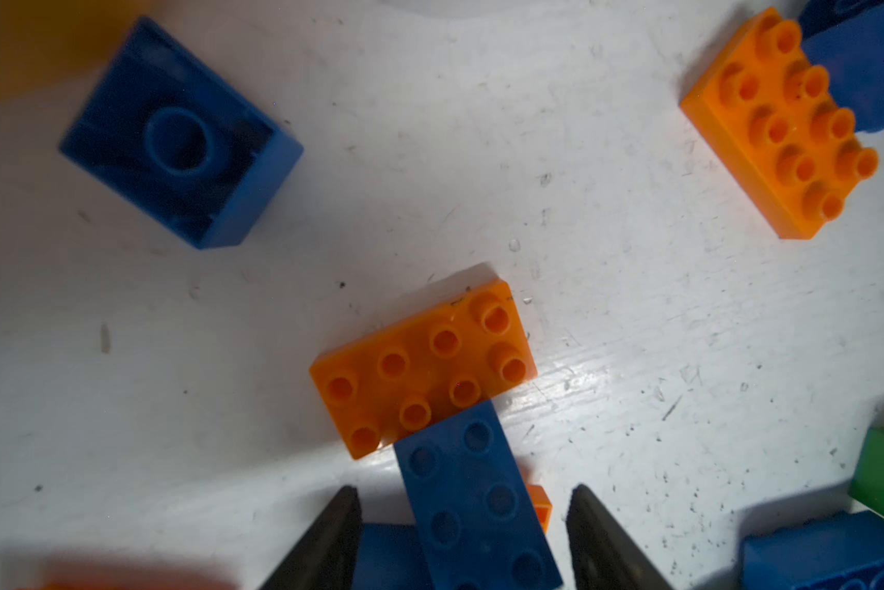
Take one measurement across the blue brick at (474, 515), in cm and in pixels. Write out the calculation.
Actual size ≈ 3.2 cm
Opposite edges: (419, 537), (528, 495)
Apparent size = √((528 − 419)² + (537 − 495)²) = 117 px
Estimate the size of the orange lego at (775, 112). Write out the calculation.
Actual size ≈ 6.2 cm
Opposite edges: (725, 47), (843, 201)
Apparent size = √((843 − 725)² + (201 − 47)²) = 194 px
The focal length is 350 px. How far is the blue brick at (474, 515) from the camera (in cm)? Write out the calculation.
Distance = focal length × actual size ÷ apparent size = 350 × 3.2 ÷ 117 = 9.6 cm
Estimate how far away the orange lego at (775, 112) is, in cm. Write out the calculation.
Distance = focal length × actual size ÷ apparent size = 350 × 6.2 ÷ 194 = 11.2 cm
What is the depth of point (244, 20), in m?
0.091
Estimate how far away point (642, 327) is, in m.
0.126
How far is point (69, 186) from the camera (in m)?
0.092
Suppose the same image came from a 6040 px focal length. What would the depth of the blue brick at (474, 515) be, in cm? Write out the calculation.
Distance = focal length × actual size ÷ apparent size = 6040 × 3.2 ÷ 117 = 165.2 cm
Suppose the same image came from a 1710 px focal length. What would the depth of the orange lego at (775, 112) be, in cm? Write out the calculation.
Distance = focal length × actual size ÷ apparent size = 1710 × 6.2 ÷ 194 = 54.6 cm
